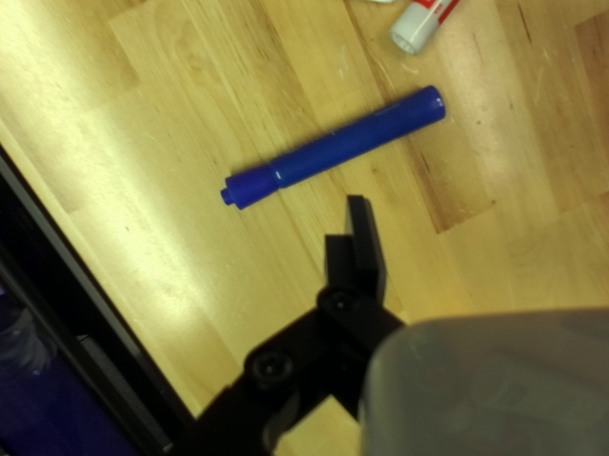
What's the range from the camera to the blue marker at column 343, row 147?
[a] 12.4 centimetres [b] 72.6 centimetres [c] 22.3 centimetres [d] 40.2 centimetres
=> [c]
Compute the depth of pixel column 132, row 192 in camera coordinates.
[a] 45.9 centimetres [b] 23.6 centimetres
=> [b]
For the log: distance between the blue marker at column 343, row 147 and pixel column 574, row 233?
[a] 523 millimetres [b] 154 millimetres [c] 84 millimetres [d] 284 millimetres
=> [b]
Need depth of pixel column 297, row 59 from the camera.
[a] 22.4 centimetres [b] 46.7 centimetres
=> [a]
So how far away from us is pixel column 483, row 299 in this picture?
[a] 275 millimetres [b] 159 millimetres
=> [a]
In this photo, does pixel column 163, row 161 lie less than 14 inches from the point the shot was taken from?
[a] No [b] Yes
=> [b]
